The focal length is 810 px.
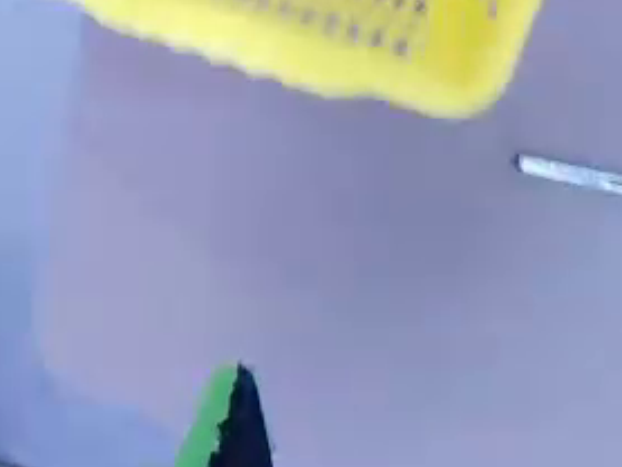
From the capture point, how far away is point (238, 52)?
1.167 ft

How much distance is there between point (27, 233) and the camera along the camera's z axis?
177.0 cm

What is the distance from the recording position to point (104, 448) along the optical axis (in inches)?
77.95

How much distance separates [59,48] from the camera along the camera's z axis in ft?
5.156

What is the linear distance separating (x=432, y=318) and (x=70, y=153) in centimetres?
30.9

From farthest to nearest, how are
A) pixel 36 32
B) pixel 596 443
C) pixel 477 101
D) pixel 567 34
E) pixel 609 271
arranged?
pixel 36 32
pixel 596 443
pixel 609 271
pixel 567 34
pixel 477 101

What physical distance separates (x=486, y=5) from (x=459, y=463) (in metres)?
0.427

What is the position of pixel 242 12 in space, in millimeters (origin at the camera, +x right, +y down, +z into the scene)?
(-34, -101, 364)

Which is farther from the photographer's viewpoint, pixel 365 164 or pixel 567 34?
pixel 365 164

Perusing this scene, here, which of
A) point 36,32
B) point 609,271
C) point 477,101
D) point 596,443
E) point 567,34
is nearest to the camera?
point 477,101

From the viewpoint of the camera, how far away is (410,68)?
0.352 metres

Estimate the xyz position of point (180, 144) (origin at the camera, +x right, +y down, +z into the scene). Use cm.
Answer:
(-9.8, -6.4, 59.2)

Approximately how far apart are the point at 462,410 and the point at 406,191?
197 mm

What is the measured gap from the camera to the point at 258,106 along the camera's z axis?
0.567 metres

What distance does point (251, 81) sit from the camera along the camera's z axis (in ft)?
1.838

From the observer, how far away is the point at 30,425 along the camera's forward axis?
2.010 meters

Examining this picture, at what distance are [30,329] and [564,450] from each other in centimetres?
152.6

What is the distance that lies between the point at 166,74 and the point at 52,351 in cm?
28.9

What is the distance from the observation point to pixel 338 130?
1.846 feet

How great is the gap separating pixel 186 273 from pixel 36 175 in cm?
118.7

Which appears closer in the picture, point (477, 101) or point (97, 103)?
point (477, 101)

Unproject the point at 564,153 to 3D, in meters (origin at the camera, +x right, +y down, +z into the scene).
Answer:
(0.175, -0.055, 0.537)
